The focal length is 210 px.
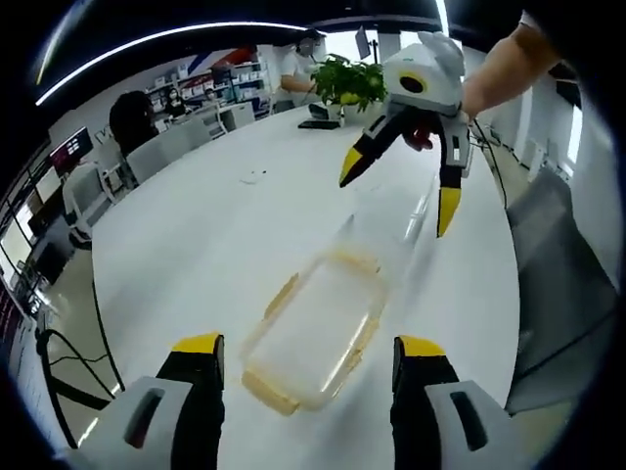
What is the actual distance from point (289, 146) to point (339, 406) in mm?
664

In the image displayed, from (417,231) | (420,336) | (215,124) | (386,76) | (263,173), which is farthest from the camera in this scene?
(215,124)

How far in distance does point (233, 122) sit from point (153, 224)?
3.039 meters

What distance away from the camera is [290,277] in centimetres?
26.3

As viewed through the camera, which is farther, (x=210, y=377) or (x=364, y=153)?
(x=364, y=153)

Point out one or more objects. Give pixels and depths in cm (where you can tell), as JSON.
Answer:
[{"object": "clear plastic container", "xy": [315, 337]}, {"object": "white table", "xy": [196, 245], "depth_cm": 32.5}, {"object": "potted plant", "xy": [347, 78], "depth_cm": 60.4}]

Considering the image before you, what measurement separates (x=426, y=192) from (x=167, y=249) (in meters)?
0.530

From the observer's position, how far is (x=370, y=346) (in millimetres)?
190

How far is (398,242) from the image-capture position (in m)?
0.286

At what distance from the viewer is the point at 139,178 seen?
2.149 feet

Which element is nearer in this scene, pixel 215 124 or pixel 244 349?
pixel 244 349

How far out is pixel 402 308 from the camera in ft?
0.703

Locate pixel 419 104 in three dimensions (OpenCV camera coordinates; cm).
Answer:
(11.2, -14.2, 15.5)

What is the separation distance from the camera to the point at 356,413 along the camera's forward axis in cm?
14.1

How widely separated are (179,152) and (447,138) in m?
1.047

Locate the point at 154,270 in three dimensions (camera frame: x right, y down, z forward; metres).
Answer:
(-0.279, 0.050, 0.291)

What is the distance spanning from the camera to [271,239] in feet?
1.033

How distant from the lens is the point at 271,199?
39.5cm
